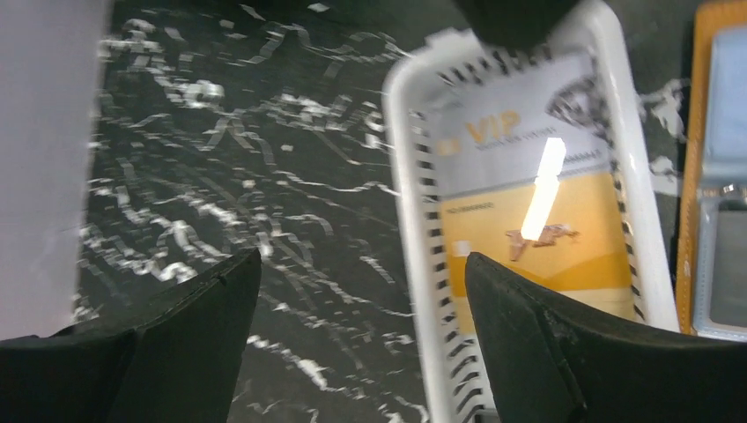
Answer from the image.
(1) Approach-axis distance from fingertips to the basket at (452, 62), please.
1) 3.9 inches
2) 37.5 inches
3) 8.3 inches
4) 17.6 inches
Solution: 1)
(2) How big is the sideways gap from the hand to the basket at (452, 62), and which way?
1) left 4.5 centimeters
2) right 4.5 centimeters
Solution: 2)
